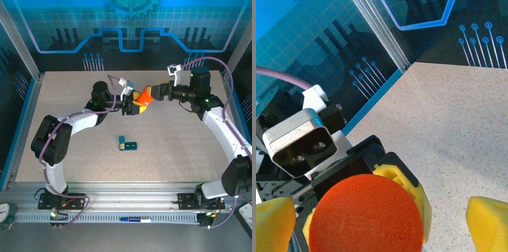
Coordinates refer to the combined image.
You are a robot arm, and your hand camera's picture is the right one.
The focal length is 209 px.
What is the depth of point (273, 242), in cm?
7.6
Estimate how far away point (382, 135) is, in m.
0.659
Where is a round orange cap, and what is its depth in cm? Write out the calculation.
Location: (366, 215)
Edge pixels: (312, 214), (419, 214)
Span in pixels = 419 - 312 = 107 px
Real span: about 4.5 cm
Distance from the camera = focal length * real span / span in pixels = 209 * 4.5 / 107 = 8.8 cm
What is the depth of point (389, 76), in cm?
89.0
